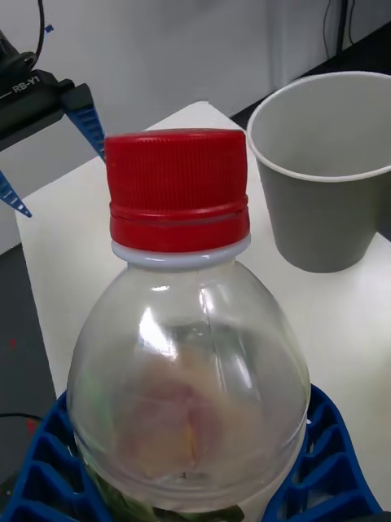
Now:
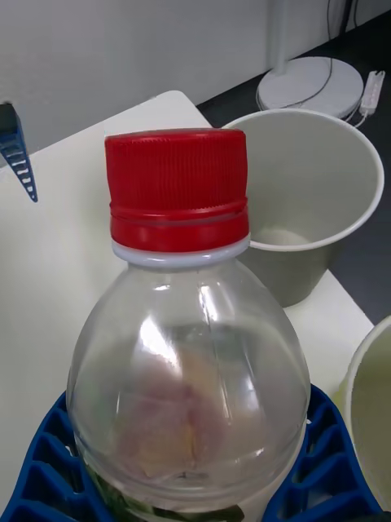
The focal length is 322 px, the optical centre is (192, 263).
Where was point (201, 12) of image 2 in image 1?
[207, 43]
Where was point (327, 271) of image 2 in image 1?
[378, 234]
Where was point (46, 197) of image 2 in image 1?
[90, 202]
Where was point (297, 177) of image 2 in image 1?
[339, 141]
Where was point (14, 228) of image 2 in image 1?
[62, 232]
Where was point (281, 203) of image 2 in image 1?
[323, 173]
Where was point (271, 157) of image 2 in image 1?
[313, 124]
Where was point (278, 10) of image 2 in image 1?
[277, 35]
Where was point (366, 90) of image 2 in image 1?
hidden
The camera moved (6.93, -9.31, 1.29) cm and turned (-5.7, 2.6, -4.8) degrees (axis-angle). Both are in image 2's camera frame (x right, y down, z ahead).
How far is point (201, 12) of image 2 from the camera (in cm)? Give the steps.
In image 1: (207, 43)
Lens distortion: too large to triangulate
Depth by eye ≈ 158.7 cm
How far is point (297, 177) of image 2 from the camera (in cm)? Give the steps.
In image 1: (339, 141)
Lens distortion: small
Corrected for the turn = (339, 141) rotated by (5.7, -2.6, 4.8) degrees = (339, 119)
Shift in y = 119 − 177 = -58 px
Pixels from centre = 119 − 263 = -144 px
Depth = (focal length × move down − pixels from centre × move ahead) / shift = (322 × (-9.31) − (-144) × 1.29) / (-58) = (-2997.82 − (-185.76)) / (-58) = -2812.06 / (-58) = 48.5 cm
